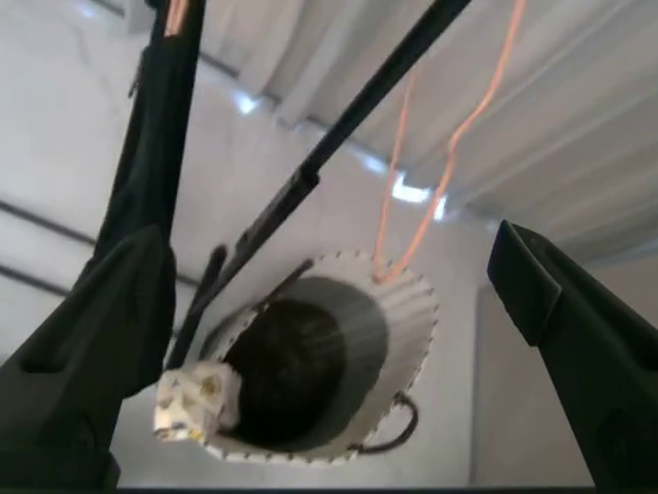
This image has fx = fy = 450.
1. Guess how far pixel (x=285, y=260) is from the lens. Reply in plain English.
It's 1.30 m away.
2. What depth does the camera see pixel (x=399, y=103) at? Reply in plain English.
Its depth is about 1.38 m.
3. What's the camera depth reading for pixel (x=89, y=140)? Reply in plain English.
Its depth is about 1.15 m.
